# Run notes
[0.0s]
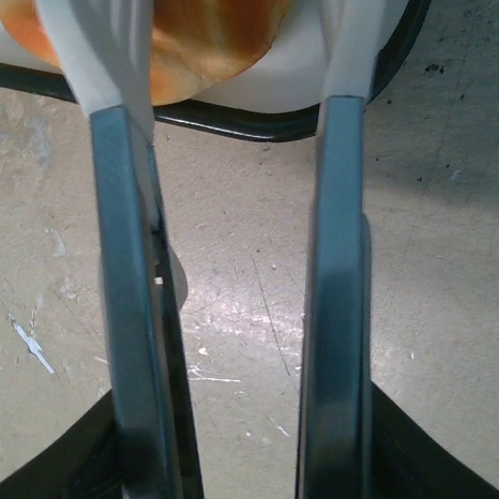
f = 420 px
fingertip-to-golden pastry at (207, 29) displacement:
left by 0 in, up by 3 in, forward by 2 in
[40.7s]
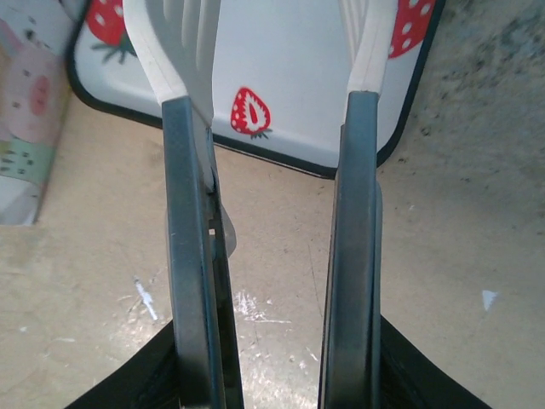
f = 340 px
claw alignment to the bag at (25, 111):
left by 8 in, up by 1 in
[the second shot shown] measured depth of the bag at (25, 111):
10 in
